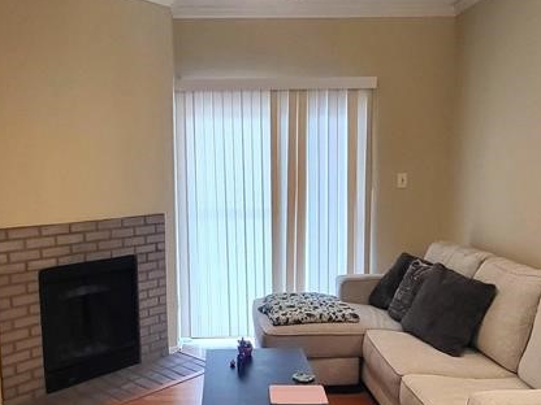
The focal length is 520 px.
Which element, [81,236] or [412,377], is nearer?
[412,377]

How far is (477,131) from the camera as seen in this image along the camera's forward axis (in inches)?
153

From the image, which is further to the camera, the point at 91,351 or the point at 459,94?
the point at 459,94

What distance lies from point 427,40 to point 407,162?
3.09ft

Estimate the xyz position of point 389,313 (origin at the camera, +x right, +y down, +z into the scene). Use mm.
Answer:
(780, 754, 3503)

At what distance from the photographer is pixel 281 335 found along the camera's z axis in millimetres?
3184

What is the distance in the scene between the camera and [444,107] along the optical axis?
4300 millimetres

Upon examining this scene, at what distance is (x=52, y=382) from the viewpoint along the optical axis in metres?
3.15

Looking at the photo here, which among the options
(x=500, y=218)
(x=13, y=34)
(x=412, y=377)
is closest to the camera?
(x=412, y=377)

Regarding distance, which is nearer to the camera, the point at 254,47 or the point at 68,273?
the point at 68,273

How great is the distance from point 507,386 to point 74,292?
2.55 m

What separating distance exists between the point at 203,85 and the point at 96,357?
213 cm

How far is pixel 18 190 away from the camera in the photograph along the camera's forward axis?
2986 mm

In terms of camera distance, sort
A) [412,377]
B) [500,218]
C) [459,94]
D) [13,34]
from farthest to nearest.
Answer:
[459,94] > [500,218] > [13,34] > [412,377]

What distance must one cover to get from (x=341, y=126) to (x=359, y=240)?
92 cm

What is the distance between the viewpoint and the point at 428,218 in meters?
4.35

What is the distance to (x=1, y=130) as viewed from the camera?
9.53ft

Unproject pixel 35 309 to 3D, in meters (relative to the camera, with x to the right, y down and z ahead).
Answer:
(-1.45, 0.66, 3.07)

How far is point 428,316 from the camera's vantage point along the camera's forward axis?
304 cm

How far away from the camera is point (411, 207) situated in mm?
4318

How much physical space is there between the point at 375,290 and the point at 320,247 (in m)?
0.62

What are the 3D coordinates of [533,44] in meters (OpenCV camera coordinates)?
(1.50, -0.89, 3.22)

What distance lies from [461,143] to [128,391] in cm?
301
